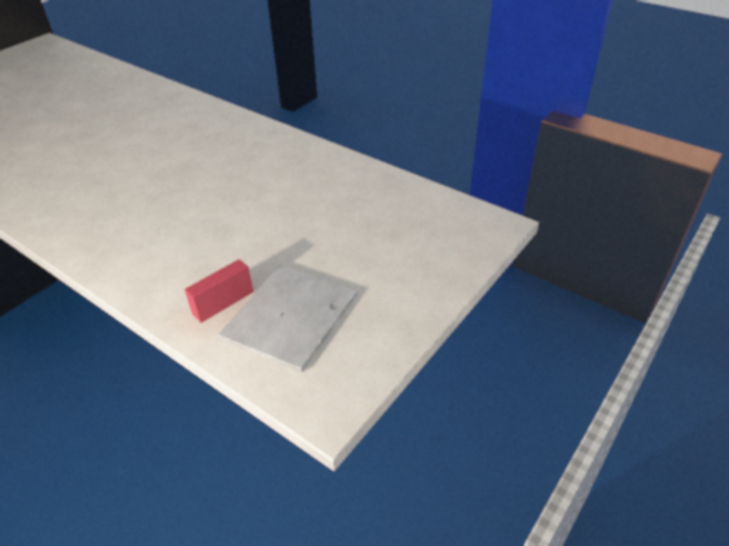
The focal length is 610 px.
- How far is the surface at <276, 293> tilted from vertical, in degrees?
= 90
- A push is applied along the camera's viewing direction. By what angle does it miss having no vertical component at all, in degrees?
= 43
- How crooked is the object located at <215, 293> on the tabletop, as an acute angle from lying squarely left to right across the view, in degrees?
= 43
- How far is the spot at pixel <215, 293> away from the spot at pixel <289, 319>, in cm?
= 13.4
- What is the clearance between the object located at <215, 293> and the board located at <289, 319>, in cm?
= 1.0
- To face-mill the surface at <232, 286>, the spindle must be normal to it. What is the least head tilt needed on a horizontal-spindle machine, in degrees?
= 0
